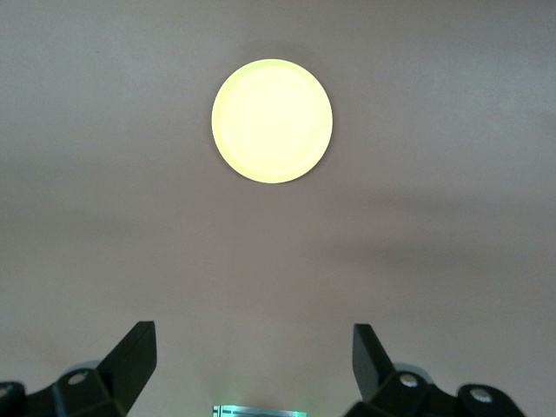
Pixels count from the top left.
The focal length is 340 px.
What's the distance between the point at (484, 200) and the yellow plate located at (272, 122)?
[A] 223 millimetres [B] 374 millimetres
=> [B] 374 millimetres
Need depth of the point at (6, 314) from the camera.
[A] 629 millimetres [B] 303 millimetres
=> [A] 629 millimetres
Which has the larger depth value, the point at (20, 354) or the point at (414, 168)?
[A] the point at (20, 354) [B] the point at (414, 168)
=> [A] the point at (20, 354)
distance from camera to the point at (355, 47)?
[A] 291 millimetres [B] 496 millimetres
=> [B] 496 millimetres
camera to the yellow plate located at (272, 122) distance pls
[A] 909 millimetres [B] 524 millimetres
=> [B] 524 millimetres
